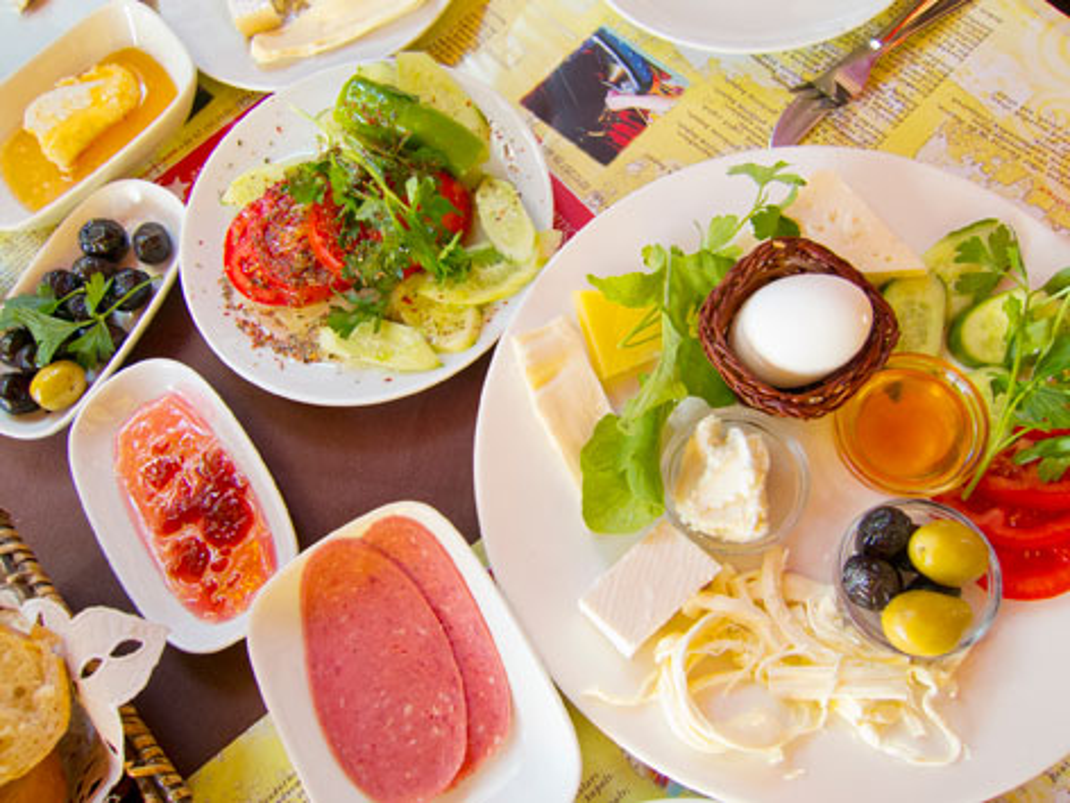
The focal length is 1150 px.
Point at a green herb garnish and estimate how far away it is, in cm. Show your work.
Position in the image: (681, 357)
Edge pixels: (595, 529), (753, 166)
Size in pixels = sqrt((753 - 595)^2 + (529 - 166)^2) = 396 px
Actual size ≈ 15.6 cm
Distance = focal length * actual size / size in pixels = 1150 * 15.6 / 396 = 45.3 cm
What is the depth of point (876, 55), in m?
0.547
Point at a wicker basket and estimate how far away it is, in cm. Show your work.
Position in the image: (762, 275)
Edge pixels: (719, 284), (869, 375)
Size in pixels = sqrt((869 - 719)^2 + (375 - 284)^2) = 175 px
Actual size ≈ 6.7 cm
Distance = focal length * actual size / size in pixels = 1150 * 6.7 / 175 = 44.0 cm
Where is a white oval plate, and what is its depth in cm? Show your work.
Position in the image: (291, 144)
Edge pixels: (196, 320), (527, 130)
Size in pixels = sqrt((527 - 196)^2 + (320 - 130)^2) = 382 px
Actual size ≈ 18.2 cm
Distance = focal length * actual size / size in pixels = 1150 * 18.2 / 382 = 54.8 cm
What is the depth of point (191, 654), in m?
0.509
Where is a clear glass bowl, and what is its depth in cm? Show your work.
Position in the image: (969, 593)
Edge pixels: (839, 556), (1000, 597)
Size in pixels = sqrt((1000 - 839)^2 + (597 - 556)^2) = 166 px
Actual size ≈ 6.3 cm
Distance = focal length * actual size / size in pixels = 1150 * 6.3 / 166 = 43.6 cm
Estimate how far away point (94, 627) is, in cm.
43.8
